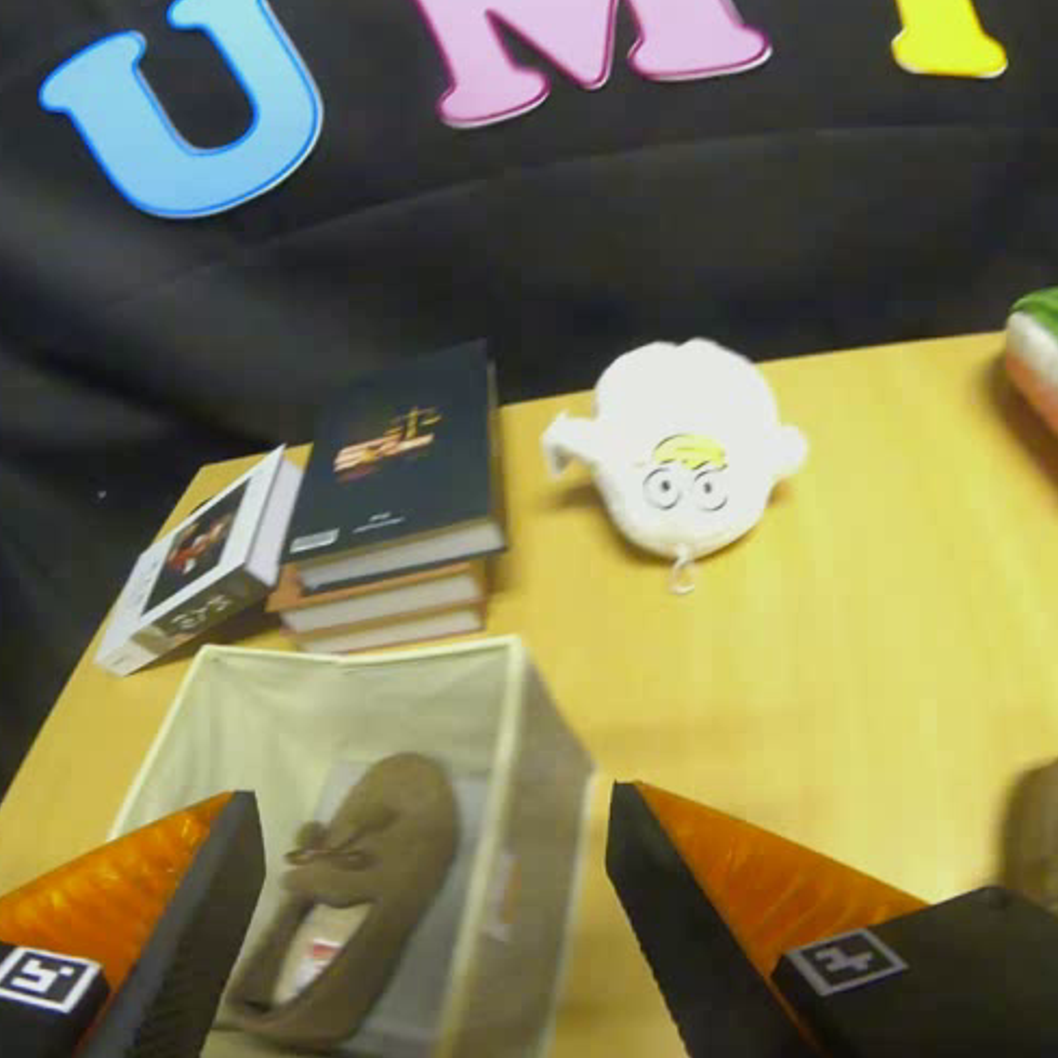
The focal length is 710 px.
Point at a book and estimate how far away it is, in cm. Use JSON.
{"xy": [403, 487], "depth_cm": 51.6}
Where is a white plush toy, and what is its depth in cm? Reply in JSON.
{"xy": [691, 451], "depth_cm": 47.0}
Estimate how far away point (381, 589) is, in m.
0.508
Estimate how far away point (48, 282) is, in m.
0.777
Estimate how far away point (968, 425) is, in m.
0.494
